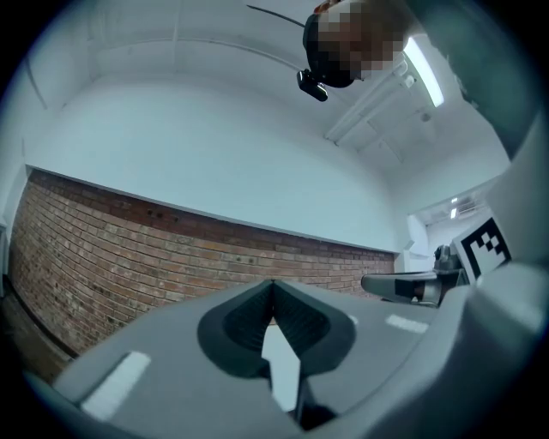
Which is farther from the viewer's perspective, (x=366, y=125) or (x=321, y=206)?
(x=366, y=125)

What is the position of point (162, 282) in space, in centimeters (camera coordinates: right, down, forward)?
(-61.5, 35.2, 54.2)

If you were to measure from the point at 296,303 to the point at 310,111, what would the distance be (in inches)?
77.28

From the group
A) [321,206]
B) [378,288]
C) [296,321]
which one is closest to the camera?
[296,321]

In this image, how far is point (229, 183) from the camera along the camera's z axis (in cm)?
72.5

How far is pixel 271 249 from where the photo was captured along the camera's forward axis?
86.9 centimetres

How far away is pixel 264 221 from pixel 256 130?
30.22 inches

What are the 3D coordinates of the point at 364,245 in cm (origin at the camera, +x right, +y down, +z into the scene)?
(92.1, 26.6, 112.9)

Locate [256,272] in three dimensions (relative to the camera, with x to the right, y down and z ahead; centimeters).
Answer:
(-11.1, 33.8, 78.3)

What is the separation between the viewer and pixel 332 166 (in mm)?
1237

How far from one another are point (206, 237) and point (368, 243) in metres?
1.474

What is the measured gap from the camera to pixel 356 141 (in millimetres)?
1626

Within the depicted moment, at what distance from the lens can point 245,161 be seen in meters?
0.811

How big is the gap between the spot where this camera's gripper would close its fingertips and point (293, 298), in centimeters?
3.2

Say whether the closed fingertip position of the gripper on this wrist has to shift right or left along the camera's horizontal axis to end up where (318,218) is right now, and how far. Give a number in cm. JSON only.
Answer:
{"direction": "right", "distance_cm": 33.3}

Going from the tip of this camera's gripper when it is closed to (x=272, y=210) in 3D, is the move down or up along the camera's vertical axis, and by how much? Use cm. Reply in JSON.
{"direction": "up", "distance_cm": 10.8}

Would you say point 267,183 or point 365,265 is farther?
point 365,265

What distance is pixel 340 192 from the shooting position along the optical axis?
1165 mm

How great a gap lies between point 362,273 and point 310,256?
78.8 cm

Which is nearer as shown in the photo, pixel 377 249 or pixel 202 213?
pixel 202 213

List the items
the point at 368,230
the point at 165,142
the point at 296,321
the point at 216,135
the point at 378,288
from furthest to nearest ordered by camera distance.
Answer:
the point at 368,230 → the point at 216,135 → the point at 165,142 → the point at 378,288 → the point at 296,321

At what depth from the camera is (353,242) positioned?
106.1 centimetres

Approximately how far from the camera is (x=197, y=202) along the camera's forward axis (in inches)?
24.53

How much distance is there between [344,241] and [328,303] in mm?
1113

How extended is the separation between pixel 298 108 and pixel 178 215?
175.8cm

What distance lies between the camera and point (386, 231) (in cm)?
145.2

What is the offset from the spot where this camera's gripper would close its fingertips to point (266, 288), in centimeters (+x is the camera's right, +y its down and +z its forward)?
(-1.4, 0.1, -1.5)
